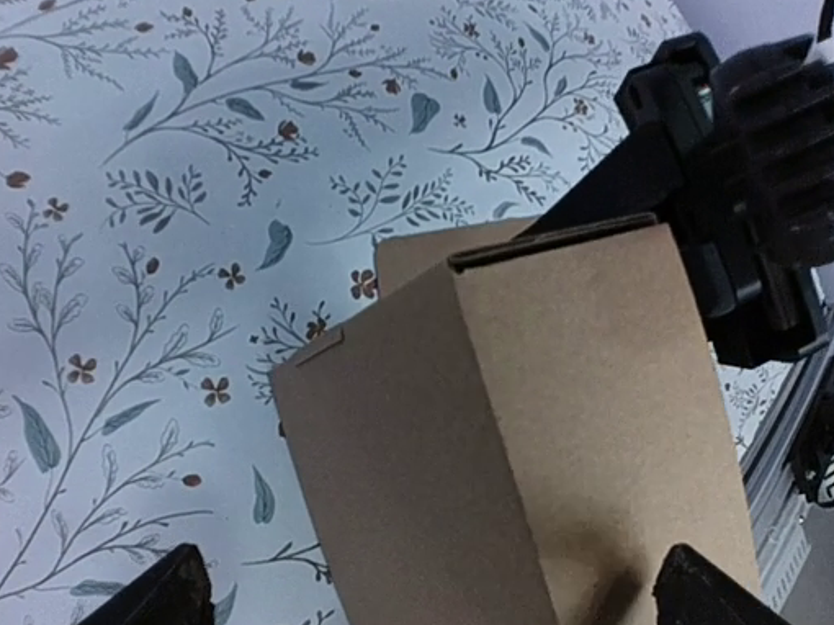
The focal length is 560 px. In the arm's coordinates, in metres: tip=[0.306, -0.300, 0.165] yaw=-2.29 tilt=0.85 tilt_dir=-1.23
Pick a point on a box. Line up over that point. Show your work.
Box: at (511, 436)
Where the gripper would land: (253, 503)
Error right in the picture ≈ 0.008 m
Error up in the picture ≈ 0.028 m
Picture right, in the arm's axes = (cos(yaw), sin(yaw)) = (cos(-2.29), sin(-2.29)) = (-0.659, -0.752)
Picture up, in the arm's axes = (-sin(yaw), cos(yaw)) = (0.752, -0.659)
Move = error right × picture right + error up × picture up = 0.008 × (-0.659, -0.752) + 0.028 × (0.752, -0.659) = (0.016, -0.024) m
New position = tip + move = (0.306, -0.300) + (0.016, -0.024) = (0.322, -0.324) m
Distance to move = √(0.016² + (-0.024)²) = 0.029 m
Lined up already (within 0.02 m)? 0.029 ≥ 0.02, so no
